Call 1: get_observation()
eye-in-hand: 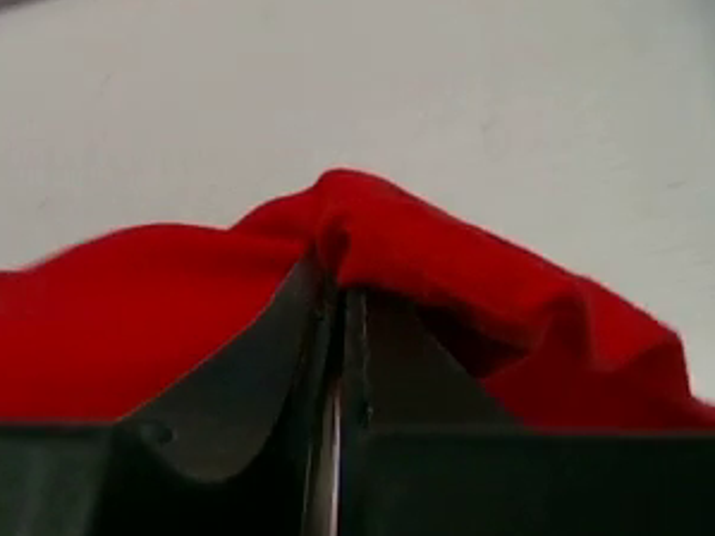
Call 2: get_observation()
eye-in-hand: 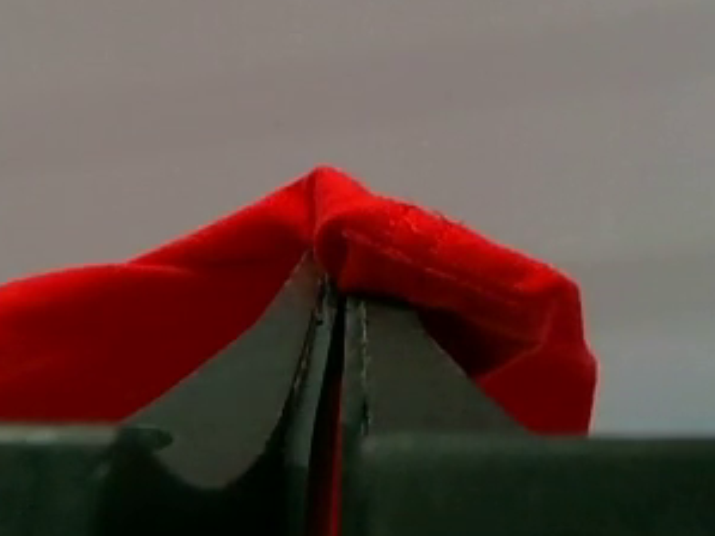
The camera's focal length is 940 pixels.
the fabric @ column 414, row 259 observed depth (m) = 0.118
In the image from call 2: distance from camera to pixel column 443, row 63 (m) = 0.708
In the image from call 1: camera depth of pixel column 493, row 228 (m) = 0.445
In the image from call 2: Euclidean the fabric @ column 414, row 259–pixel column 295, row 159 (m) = 0.633
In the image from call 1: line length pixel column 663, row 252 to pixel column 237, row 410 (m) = 0.358
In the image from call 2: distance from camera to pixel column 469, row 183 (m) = 0.737
